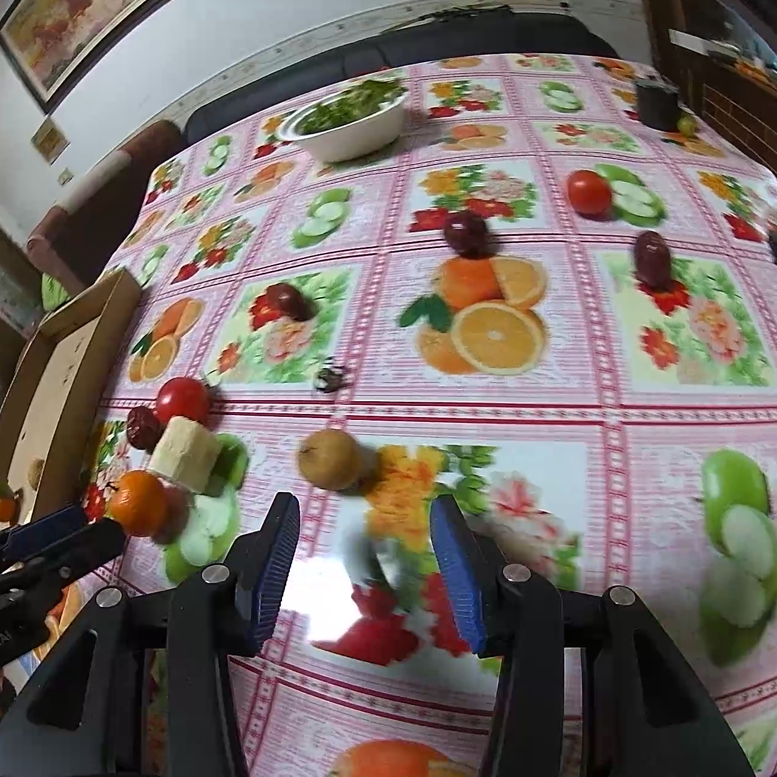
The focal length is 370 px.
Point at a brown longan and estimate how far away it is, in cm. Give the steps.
Location: (330, 459)
Opposite edges: (296, 459), (362, 459)
Apparent span = 362 - 296 = 66 px
Physical span ≈ 2.6 cm
Distance = focal length · physical span / apparent span = 370 · 2.6 / 66 = 14.6 cm
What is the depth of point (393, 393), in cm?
17.2
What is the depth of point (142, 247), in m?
0.424
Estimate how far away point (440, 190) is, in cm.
24.9
